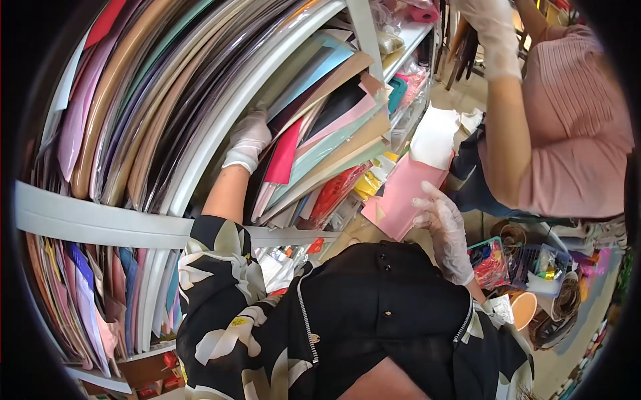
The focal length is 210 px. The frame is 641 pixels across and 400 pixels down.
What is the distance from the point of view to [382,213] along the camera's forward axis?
1.269 metres

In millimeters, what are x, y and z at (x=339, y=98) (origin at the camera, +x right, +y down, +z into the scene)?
(30, -250, 458)

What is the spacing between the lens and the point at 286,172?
1.523ft

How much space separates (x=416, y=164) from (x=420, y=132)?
0.213 m

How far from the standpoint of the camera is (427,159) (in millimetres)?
1160

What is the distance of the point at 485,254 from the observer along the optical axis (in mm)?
863

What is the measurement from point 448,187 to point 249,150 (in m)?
1.244

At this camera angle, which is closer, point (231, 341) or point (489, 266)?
point (231, 341)

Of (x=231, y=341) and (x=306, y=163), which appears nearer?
(x=231, y=341)

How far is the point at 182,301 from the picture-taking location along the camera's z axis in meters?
0.207

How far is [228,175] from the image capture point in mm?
316

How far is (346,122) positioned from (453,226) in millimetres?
334

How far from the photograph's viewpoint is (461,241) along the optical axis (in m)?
0.292

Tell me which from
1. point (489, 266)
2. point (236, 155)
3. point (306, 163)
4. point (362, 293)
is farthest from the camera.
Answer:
point (489, 266)

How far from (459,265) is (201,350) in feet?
1.309

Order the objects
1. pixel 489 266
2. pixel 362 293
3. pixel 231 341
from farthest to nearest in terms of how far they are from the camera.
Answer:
pixel 489 266 > pixel 362 293 > pixel 231 341

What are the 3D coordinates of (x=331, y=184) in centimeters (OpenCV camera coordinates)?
(1.5, -6.4, 85.7)

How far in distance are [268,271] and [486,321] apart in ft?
2.500

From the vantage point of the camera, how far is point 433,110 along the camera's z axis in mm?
1130

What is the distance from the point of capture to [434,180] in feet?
3.729

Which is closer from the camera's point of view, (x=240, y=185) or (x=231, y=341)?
(x=231, y=341)

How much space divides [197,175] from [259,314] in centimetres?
23.6

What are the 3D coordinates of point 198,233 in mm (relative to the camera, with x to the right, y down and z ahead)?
(-212, 54, 284)
